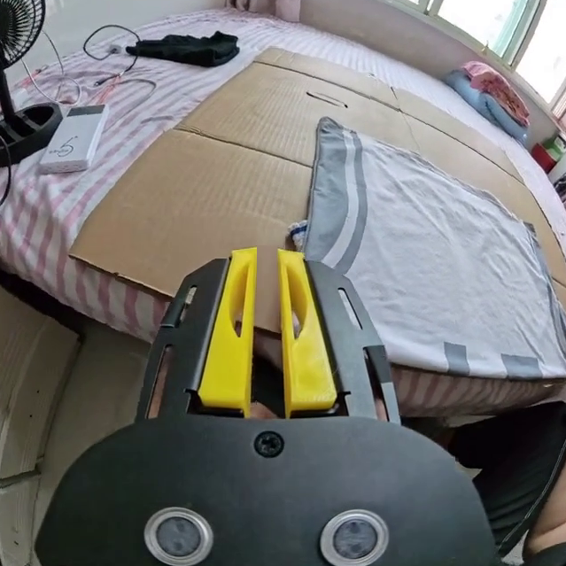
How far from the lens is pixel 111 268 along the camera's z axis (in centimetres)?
24.9

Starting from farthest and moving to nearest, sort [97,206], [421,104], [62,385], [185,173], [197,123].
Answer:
[421,104], [62,385], [197,123], [185,173], [97,206]

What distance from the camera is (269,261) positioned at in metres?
0.307

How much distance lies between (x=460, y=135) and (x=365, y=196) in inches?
34.73

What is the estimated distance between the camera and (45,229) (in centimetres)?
25.5

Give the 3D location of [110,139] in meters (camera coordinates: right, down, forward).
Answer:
(-0.334, -0.272, 0.355)

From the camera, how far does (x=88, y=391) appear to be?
70.4 cm

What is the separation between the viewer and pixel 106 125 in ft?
1.209

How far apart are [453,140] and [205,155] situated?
94.2 cm

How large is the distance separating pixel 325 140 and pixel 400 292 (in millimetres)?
338

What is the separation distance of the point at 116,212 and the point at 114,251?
6.4 centimetres

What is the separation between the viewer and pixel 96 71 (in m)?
0.423

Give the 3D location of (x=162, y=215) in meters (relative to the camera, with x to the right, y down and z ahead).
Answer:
(-0.159, -0.087, 0.296)

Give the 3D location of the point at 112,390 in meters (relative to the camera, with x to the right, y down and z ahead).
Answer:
(-0.612, 0.417, 0.745)

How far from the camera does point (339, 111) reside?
572 mm

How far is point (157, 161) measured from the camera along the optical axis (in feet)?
1.098

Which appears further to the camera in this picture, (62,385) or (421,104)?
(421,104)

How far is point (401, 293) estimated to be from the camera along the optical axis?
13.17 inches

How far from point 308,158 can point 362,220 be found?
167 millimetres

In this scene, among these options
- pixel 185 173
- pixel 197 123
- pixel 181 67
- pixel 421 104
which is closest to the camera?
pixel 185 173

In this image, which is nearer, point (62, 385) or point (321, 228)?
point (321, 228)

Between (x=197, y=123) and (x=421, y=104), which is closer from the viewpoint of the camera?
(x=197, y=123)

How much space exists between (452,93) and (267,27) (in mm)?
1512
